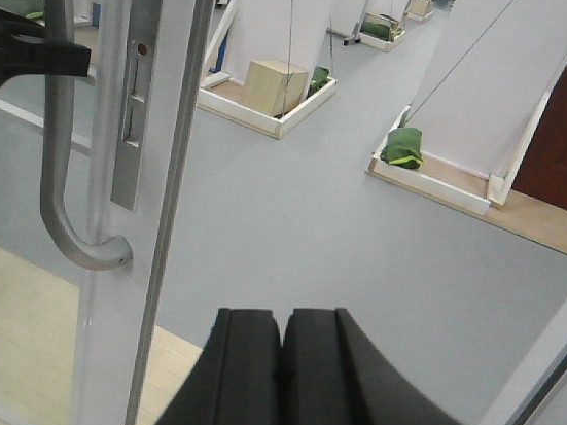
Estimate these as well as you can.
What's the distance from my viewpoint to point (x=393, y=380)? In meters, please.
0.09

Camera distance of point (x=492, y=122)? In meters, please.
2.81

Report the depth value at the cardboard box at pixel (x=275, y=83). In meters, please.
2.67

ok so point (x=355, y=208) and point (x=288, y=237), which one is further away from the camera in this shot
point (x=355, y=208)

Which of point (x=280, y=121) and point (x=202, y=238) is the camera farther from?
point (x=280, y=121)

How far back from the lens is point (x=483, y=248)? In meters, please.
2.26

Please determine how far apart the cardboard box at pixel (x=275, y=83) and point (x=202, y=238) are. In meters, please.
1.21

